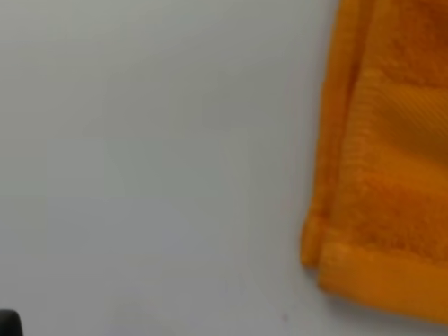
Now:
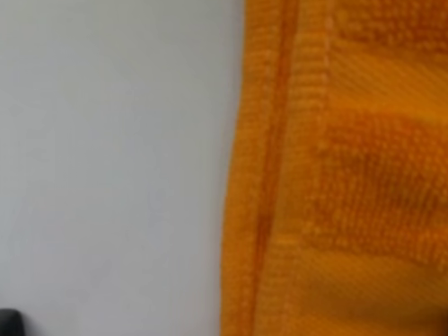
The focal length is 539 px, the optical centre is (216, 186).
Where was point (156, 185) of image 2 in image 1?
[275, 43]
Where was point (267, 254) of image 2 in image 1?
[355, 88]
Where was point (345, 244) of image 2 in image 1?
[413, 78]
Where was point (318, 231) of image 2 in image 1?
[394, 64]
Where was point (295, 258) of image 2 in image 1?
[376, 89]
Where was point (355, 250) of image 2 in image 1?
[420, 83]
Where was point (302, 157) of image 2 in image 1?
[385, 11]
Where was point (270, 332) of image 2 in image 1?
[353, 151]
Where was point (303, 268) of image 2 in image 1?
[381, 97]
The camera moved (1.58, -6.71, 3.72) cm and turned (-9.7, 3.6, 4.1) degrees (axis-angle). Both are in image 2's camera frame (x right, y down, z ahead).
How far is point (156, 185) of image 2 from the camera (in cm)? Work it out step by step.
Match in image 1: (275, 43)
Lens distortion: small
Corrected for the turn = (275, 43) rotated by (9.7, -3.6, -4.1) degrees = (229, -62)
Shift in y = -62 - 185 = -247 px
Pixels from centre = -62 - 186 = -248 px
Depth = (focal length · move down - pixels from centre · move ahead) / shift = (539 · (-6.71) - (-248) · 3.72) / (-247) = (-3616.69 - (-922.56)) / (-247) = -2694.13 / (-247) = 10.9 cm
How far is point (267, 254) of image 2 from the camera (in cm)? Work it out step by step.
Match in image 1: (355, 88)
Lens distortion: small
Corrected for the turn = (355, 88) rotated by (9.7, -3.6, -4.1) degrees = (314, -17)
Shift in y = -17 - 254 = -271 px
Pixels from centre = -17 - 186 = -203 px
Depth = (focal length · move down - pixels from centre · move ahead) / shift = (539 · (-6.71) - (-203) · 3.72) / (-271) = (-3616.69 - (-755.16)) / (-271) = -2861.53 / (-271) = 10.6 cm
